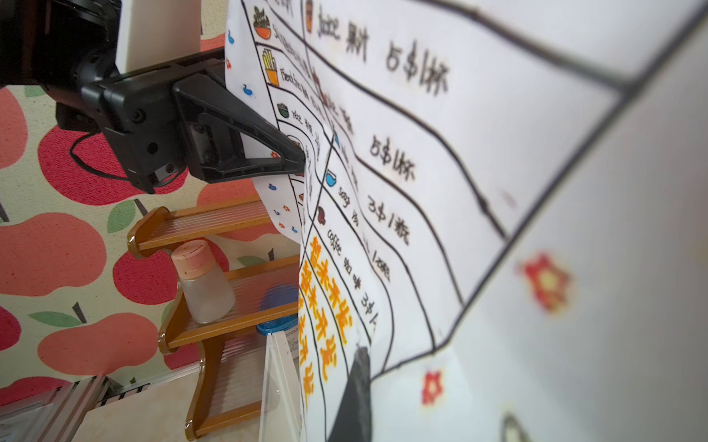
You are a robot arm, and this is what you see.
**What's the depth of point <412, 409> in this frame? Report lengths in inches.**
2.5 in from the camera.

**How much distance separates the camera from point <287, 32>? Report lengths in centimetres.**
Roughly 10.0 cm.

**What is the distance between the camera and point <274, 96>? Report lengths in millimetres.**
142 mm, roughly.

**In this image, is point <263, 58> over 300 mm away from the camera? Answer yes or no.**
no

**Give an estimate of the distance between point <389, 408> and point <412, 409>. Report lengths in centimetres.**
Around 0.7 cm, point to point.

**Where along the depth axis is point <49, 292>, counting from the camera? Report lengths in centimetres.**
I'd say 49.5 cm.

